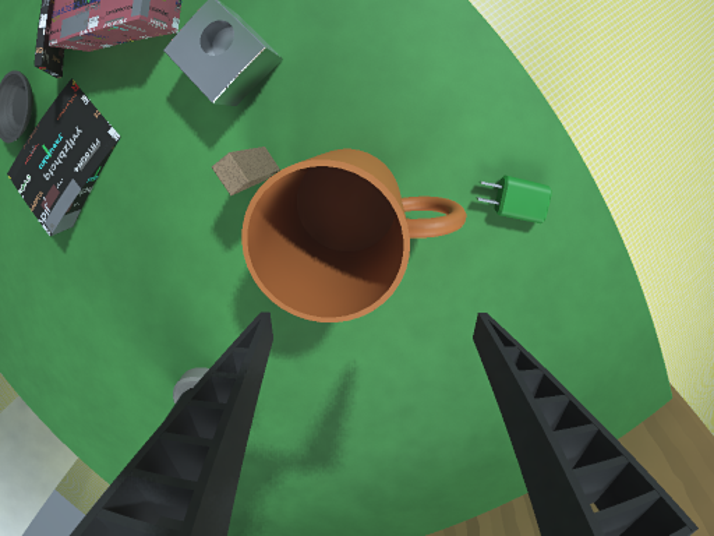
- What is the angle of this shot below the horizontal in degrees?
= 68
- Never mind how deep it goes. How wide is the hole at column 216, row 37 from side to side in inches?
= 1.0
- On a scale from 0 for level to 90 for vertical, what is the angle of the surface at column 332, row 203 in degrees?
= 0
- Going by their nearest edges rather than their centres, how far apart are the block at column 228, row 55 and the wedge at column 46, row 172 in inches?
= 3.9
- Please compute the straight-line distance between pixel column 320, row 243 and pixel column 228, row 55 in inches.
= 6.2
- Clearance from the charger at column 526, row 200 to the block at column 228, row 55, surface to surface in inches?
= 6.9
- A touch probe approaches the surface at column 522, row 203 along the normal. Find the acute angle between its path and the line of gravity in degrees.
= 0
